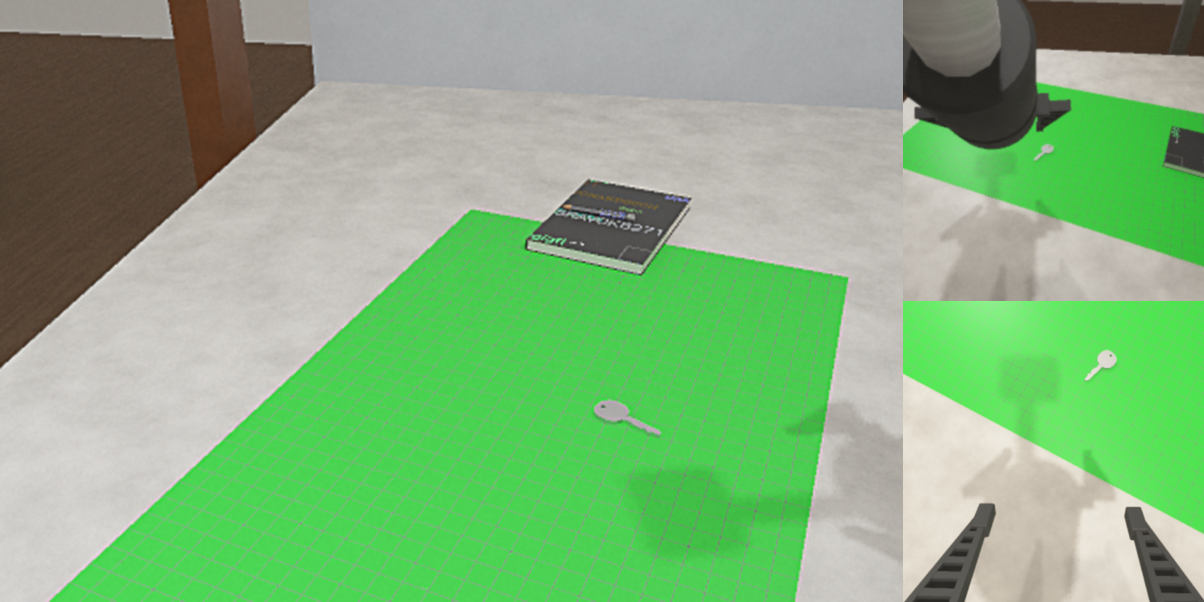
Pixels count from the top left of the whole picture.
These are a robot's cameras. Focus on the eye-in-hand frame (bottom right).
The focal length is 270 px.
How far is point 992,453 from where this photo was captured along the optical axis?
380 millimetres

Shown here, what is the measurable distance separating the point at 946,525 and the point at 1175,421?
34.7cm

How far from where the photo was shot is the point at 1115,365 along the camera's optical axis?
0.384 m

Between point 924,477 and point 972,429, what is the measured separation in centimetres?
9.1

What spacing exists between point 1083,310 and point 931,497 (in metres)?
0.352

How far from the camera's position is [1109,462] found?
372 millimetres

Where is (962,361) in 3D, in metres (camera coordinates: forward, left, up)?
(0.394, 0.136, 0.136)

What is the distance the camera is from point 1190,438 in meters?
0.370

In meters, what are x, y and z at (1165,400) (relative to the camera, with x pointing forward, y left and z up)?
(0.376, -0.164, 0.075)

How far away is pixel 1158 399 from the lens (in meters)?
0.377

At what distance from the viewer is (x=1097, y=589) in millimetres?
358

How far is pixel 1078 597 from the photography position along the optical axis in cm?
35.9

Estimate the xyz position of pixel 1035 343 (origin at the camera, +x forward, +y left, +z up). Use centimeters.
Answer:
(39.3, 2.7, 16.5)

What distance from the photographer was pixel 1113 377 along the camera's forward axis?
0.383m

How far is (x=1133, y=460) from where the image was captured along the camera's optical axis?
14.59 inches
